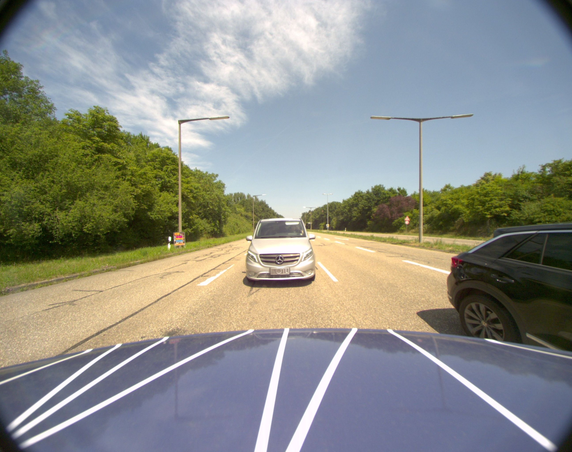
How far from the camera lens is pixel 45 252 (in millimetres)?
10750

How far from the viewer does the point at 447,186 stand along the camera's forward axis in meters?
46.1

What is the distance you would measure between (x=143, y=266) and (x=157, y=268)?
928mm

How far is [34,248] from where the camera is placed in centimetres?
1001

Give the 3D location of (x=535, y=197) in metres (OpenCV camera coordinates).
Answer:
(27.01, -3.30, 21.82)

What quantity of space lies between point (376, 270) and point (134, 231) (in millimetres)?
18293

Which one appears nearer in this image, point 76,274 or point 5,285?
point 5,285

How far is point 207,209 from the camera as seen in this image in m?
29.7

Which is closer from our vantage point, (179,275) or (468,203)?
(179,275)

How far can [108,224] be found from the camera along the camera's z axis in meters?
10.5

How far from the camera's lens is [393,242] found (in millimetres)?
16473

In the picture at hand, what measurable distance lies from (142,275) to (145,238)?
14.1 m

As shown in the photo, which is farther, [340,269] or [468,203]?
[468,203]

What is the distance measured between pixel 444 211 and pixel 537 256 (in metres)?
34.9

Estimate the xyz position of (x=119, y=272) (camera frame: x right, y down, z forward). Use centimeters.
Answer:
(-654, 170, 782)

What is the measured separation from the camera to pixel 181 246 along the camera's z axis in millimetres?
13486

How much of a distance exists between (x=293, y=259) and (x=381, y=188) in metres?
58.3

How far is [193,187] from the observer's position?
2169cm

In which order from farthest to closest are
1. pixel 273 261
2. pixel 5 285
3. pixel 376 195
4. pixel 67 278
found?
1. pixel 376 195
2. pixel 67 278
3. pixel 5 285
4. pixel 273 261

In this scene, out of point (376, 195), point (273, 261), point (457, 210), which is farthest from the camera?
point (376, 195)

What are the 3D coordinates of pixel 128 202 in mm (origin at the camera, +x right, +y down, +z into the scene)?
(-9243, -1524, 11683)

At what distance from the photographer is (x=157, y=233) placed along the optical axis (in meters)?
18.5

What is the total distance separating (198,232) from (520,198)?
3798 centimetres
